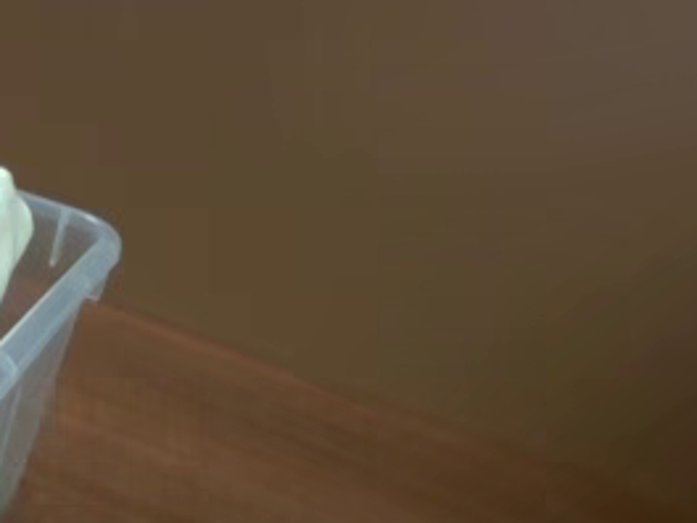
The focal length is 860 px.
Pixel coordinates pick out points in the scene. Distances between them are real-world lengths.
Query: How far does the spot at pixel (54, 167) sit from the spot at pixel (228, 133)?
Result: 129 mm
Query: Looking at this photo, what's the depth of the plain brown wall near (473, 109)?
Result: 571 mm
Query: How far is the spot at pixel (133, 46) from me, looking through this camera?
Result: 568 mm
